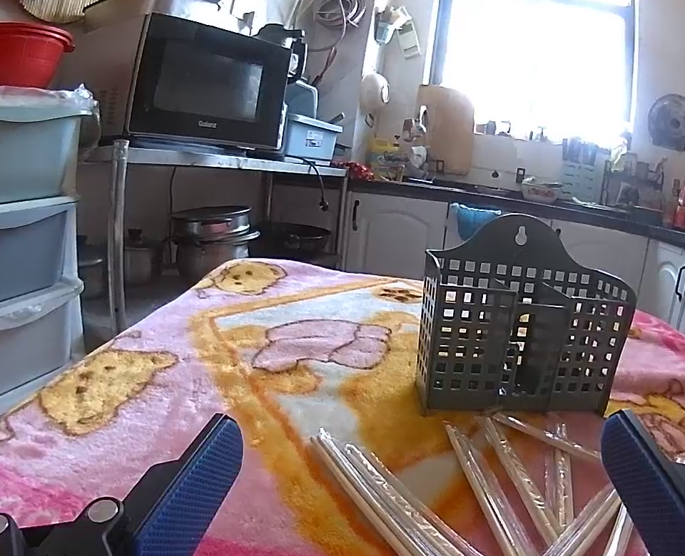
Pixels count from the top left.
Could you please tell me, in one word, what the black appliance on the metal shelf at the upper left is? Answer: Microwave
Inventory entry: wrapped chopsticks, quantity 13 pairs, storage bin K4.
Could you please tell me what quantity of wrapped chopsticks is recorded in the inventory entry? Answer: 13 pairs
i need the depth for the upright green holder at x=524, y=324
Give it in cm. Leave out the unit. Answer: 33.6
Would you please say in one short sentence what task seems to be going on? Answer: The gripper seems to be getting ready to pick up the wrapped sticks, perhaps to put them in the holder.
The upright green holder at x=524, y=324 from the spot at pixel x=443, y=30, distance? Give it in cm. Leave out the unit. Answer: 237.6
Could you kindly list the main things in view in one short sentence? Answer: There is a blanket-covered table with a plastic holder and wrapped sticks, along with a microwave, pots, drawers, a red basin, cabinets and a window.
